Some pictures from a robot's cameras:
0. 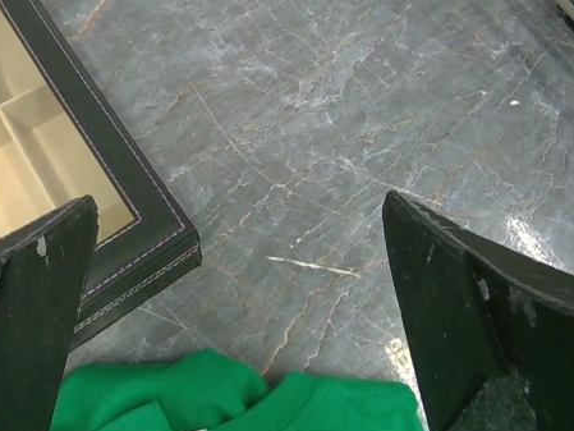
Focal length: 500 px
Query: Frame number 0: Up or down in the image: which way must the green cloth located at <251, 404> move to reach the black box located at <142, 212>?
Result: Up.
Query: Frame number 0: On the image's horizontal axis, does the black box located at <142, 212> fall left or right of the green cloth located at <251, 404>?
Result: Left.
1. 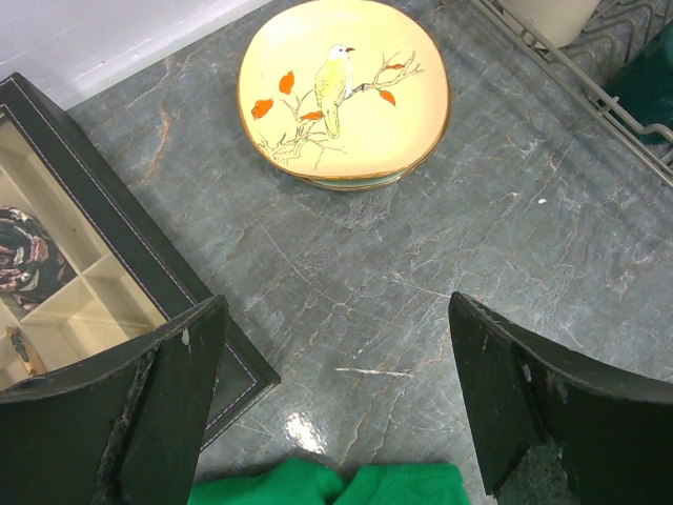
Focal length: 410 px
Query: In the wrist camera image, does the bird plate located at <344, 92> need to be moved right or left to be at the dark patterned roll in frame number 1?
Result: Left.
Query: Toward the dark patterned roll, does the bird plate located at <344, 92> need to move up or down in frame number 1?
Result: Down.
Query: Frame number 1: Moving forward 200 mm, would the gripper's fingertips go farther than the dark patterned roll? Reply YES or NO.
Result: YES.
